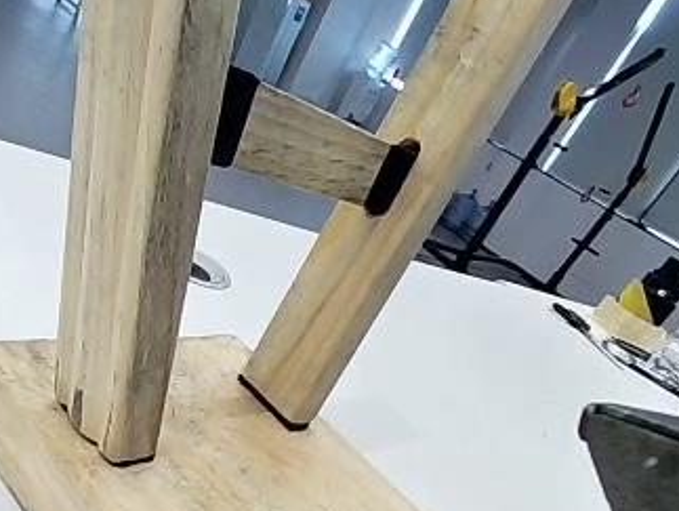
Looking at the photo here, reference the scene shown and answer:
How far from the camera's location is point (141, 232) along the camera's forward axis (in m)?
0.178

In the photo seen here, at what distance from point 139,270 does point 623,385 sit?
793 millimetres

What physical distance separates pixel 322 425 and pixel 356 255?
0.082 metres

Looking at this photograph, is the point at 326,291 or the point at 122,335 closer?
the point at 122,335

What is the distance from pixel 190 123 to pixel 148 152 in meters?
0.014

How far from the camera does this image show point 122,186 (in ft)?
0.590

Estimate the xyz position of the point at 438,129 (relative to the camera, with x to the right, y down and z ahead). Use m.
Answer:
(0.036, -0.045, 0.256)

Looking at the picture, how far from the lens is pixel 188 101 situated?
0.173 m

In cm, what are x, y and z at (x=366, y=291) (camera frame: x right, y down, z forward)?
(1.1, 1.5, 26.2)

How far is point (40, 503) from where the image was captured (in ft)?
0.591

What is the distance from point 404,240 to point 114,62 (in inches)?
4.95

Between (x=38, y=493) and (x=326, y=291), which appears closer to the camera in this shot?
(x=38, y=493)

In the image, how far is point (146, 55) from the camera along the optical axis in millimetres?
170

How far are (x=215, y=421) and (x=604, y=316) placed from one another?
94.2cm

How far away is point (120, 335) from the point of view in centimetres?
18.6

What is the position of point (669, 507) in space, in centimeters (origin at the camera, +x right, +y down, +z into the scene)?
(3.9, 3.0, 7.5)

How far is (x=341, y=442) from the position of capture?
281mm

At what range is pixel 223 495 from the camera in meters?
0.205

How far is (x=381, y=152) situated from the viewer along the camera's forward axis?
248 millimetres

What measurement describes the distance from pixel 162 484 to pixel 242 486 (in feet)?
0.104
